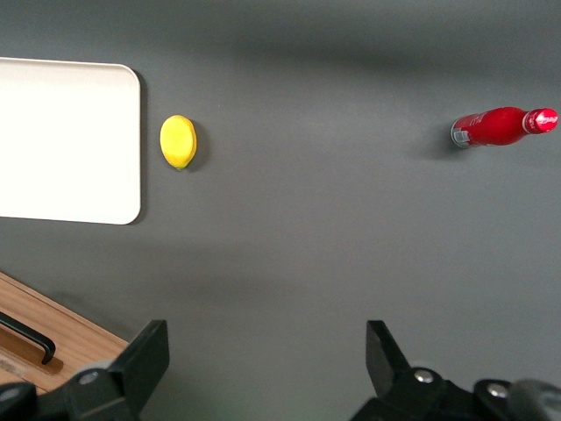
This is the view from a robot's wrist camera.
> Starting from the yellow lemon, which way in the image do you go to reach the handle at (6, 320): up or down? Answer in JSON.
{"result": "down"}
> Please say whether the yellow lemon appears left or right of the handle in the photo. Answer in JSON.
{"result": "right"}
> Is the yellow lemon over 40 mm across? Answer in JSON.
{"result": true}
